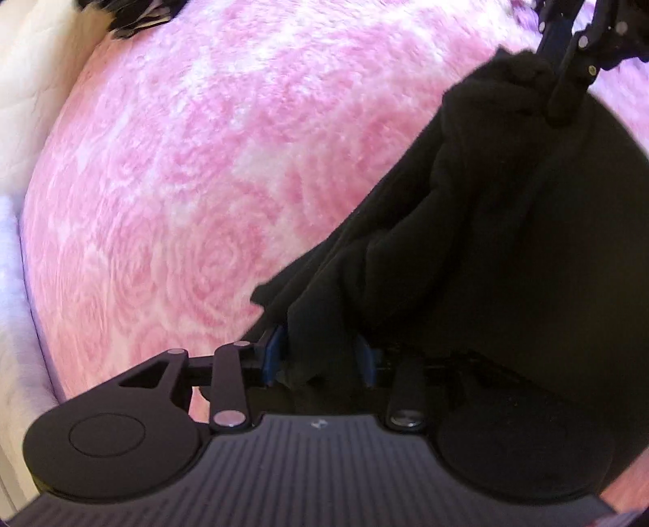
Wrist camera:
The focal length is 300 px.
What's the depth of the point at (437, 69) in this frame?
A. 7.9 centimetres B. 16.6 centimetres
B.

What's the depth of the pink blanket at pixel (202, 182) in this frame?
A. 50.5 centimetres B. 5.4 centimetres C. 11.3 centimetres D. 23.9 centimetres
D.

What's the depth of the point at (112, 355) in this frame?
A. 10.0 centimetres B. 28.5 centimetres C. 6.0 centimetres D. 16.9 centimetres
B.

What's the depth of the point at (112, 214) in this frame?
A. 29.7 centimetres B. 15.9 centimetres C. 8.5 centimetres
A.

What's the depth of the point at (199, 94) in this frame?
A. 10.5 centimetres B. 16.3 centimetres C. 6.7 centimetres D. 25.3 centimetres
D.

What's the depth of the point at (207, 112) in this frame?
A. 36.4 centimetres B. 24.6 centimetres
B.

